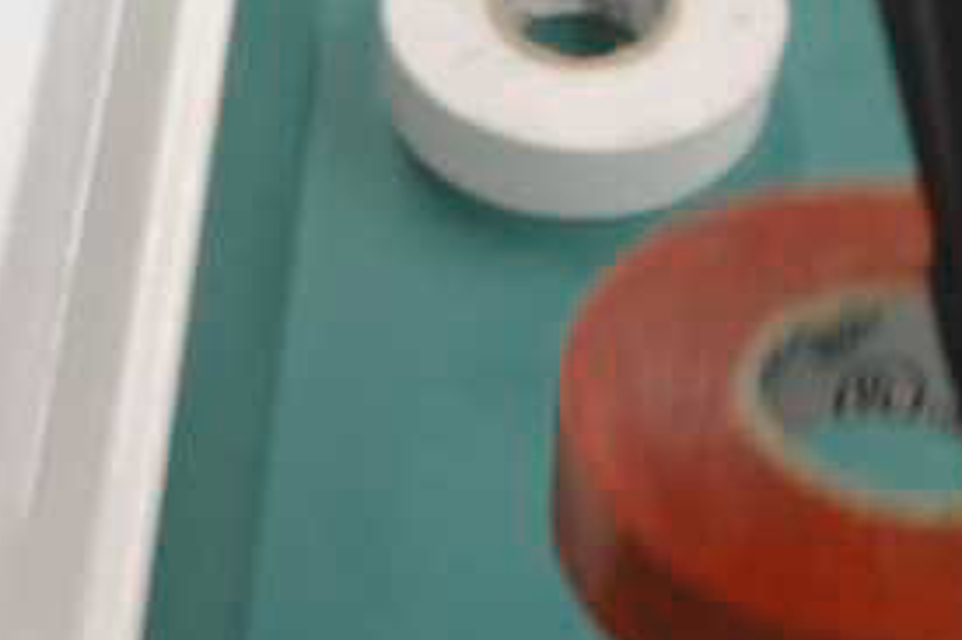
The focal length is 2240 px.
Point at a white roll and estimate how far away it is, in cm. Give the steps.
Position in the image: (585, 19)
Edges: (386, 40), (785, 40)
Apparent size = 785 - 386 = 399 px
Real size: about 7.5 cm
Depth = focal length * real size / apparent size = 2240 * 7.5 / 399 = 42.1 cm
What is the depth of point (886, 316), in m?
0.217
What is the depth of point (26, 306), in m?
0.415
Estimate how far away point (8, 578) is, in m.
0.384
